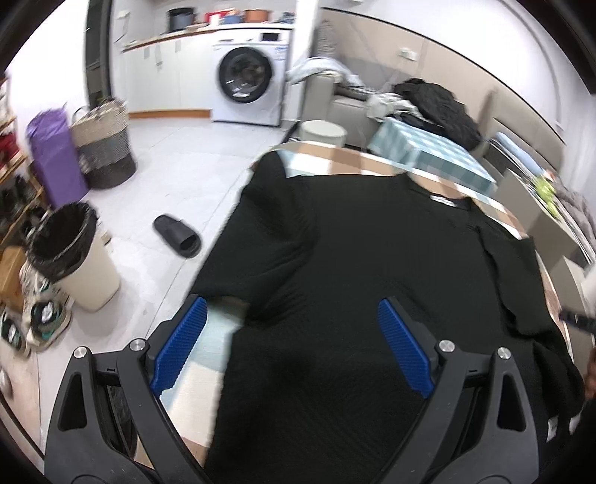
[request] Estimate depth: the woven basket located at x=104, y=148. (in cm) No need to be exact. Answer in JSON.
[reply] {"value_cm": 101}
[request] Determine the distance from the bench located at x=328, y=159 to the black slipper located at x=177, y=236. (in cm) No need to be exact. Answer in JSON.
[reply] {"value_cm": 76}
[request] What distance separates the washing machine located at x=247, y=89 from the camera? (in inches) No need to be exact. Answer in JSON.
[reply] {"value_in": 71}
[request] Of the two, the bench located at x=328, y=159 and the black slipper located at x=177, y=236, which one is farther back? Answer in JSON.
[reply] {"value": "black slipper"}
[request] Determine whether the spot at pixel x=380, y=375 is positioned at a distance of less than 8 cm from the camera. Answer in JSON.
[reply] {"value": false}
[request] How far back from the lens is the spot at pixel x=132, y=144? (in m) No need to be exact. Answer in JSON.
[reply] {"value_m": 1.70}
